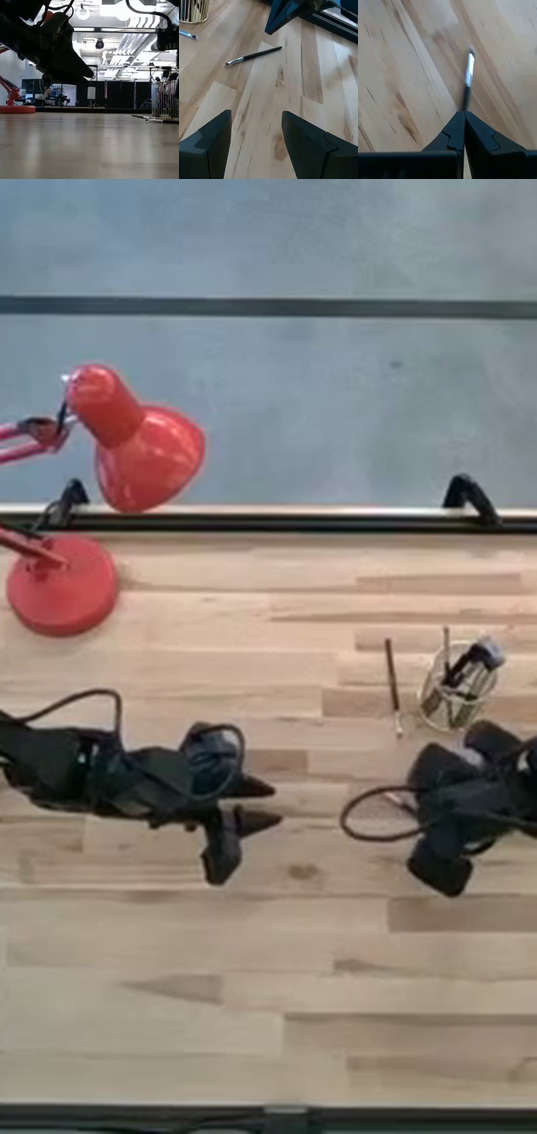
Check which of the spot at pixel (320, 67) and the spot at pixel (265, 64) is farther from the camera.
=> The spot at pixel (320, 67).
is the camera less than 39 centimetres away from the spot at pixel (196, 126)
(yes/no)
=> Yes.
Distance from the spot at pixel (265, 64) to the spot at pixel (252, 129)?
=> 12.8 centimetres.
